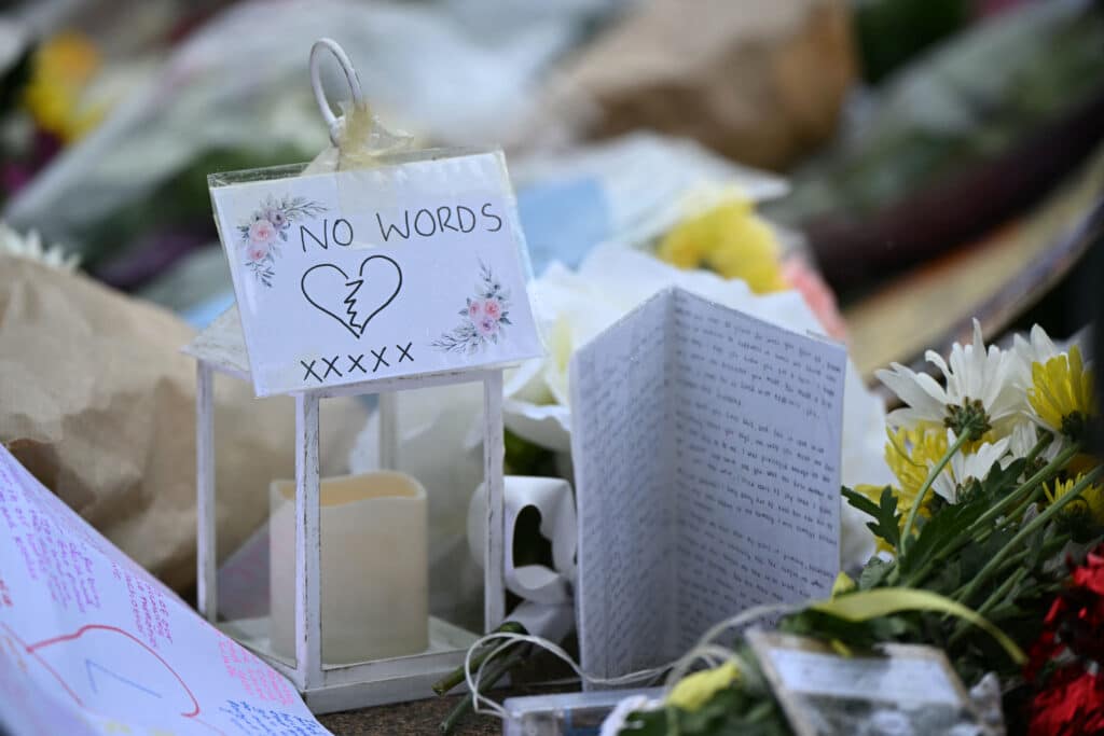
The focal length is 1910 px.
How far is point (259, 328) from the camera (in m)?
0.722
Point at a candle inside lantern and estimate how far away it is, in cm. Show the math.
Position in the image: (358, 568)
Endpoints: (354, 661), (360, 475)
Size in pixels = sqrt((360 - 354)^2 + (661 - 475)^2) = 186 px
True size: about 7.6 cm
Distance = focal length * true size / size in pixels = 1910 * 7.6 / 186 = 78.0 cm
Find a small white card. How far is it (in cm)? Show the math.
Position in the image: (376, 272)
Endpoints: (234, 278), (522, 265)
Size in pixels = sqrt((522 - 234)^2 + (278 - 265)^2) = 288 px
True size: about 11.2 cm
Distance = focal length * true size / size in pixels = 1910 * 11.2 / 288 = 74.3 cm
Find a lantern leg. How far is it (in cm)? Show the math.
Position in the image: (306, 545)
Endpoints: (306, 396), (308, 689)
Size in pixels = sqrt((308 - 306)^2 + (689 - 396)^2) = 293 px
True size: about 11.5 cm
Distance = focal length * true size / size in pixels = 1910 * 11.5 / 293 = 75.0 cm
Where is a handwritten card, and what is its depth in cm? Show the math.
Position in the image: (700, 474)
Endpoints: (647, 667), (740, 313)
Size in pixels = sqrt((740 - 647)^2 + (667 - 313)^2) = 366 px
True size: about 14.9 cm
Distance = focal length * true size / size in pixels = 1910 * 14.9 / 366 = 77.8 cm
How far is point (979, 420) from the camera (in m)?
0.737
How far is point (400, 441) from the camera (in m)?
0.848
